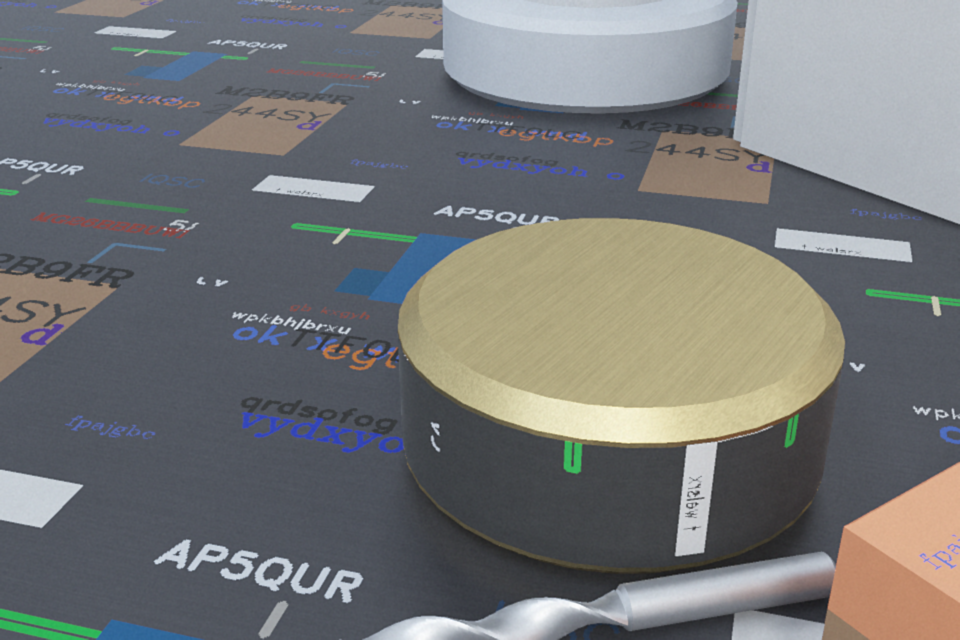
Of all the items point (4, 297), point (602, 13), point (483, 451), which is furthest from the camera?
point (602, 13)

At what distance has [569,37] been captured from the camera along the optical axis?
404 millimetres

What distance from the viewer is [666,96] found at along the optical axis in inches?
16.52

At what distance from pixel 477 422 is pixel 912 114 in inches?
8.18

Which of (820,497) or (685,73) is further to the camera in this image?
(685,73)

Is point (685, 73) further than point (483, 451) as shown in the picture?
Yes

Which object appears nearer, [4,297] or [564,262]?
[564,262]

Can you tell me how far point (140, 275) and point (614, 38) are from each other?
0.20 metres

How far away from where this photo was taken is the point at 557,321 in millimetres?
203

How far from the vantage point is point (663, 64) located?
41.2cm

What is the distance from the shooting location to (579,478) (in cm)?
18.1

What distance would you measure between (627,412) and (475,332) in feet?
0.12

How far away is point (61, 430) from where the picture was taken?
0.768 feet

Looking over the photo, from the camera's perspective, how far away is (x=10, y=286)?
0.29 m

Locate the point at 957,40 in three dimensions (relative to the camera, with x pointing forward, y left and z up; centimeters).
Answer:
(31.0, -13.5, 7.9)

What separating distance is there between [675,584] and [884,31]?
215 millimetres

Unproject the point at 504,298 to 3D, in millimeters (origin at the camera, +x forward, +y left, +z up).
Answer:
(211, -5, 4)

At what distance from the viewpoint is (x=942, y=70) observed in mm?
316

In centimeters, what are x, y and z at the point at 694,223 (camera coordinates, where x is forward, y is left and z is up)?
(32.9, -6.4, 2.9)

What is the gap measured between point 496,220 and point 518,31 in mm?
111

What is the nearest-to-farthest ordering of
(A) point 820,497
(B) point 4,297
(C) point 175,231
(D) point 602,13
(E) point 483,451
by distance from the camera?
(E) point 483,451 → (A) point 820,497 → (B) point 4,297 → (C) point 175,231 → (D) point 602,13

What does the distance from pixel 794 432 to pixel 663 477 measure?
0.03m

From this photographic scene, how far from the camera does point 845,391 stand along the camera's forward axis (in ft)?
0.81
